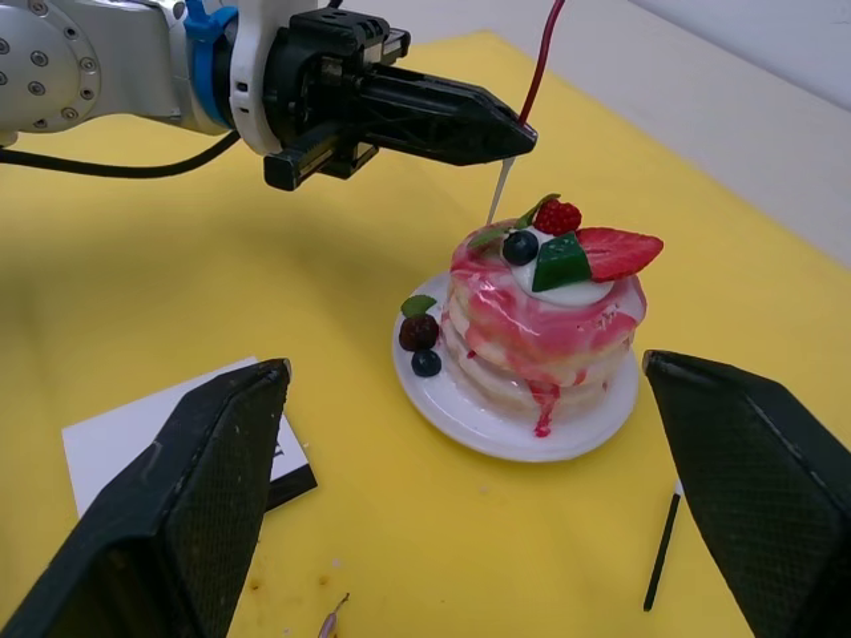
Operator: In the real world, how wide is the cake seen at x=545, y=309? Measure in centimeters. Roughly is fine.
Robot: 8 centimeters
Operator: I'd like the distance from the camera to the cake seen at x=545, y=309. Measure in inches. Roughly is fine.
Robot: 8 inches
